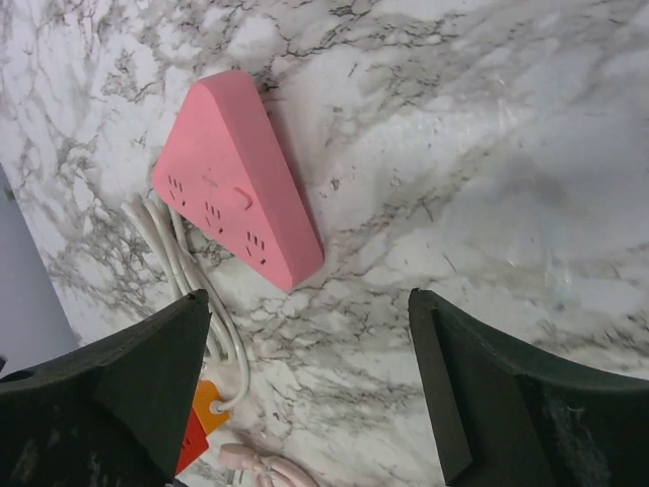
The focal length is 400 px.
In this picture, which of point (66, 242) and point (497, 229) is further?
point (66, 242)

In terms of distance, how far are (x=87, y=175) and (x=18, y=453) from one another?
467 millimetres

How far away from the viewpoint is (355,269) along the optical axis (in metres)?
0.26

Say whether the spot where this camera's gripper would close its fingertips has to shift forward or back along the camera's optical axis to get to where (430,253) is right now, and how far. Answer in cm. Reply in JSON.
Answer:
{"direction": "forward", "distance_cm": 7.2}

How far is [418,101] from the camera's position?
0.648ft

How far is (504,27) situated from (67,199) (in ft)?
1.76

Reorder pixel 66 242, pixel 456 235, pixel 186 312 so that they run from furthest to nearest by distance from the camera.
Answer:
pixel 66 242 → pixel 456 235 → pixel 186 312

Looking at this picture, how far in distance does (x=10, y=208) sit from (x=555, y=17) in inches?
32.71

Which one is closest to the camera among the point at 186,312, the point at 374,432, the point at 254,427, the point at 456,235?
the point at 186,312

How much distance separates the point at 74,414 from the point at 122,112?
0.36m

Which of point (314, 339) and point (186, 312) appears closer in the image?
point (186, 312)

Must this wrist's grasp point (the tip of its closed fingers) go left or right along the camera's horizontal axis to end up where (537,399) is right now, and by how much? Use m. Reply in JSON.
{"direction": "right", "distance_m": 0.038}

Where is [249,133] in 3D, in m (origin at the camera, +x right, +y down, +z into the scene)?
(-0.044, -0.064, 0.225)

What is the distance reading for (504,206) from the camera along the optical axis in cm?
18.9

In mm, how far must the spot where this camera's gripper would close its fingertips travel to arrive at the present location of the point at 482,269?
104

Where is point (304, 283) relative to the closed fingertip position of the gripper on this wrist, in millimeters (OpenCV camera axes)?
(-11, 8, 143)

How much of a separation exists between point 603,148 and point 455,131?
0.202 feet

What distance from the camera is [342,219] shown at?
0.25m

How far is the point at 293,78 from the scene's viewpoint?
0.24 meters

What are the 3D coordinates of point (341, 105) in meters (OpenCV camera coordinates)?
(0.008, -0.080, 0.224)

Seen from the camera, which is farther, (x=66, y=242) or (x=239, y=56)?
(x=66, y=242)

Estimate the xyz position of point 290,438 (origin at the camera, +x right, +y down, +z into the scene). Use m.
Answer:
(-0.035, 0.183, 0.377)

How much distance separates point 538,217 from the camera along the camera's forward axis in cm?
18.2

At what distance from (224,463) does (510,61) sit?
0.47 metres

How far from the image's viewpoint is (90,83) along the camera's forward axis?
381mm

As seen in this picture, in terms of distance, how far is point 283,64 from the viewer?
238mm

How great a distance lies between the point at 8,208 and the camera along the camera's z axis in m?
0.68
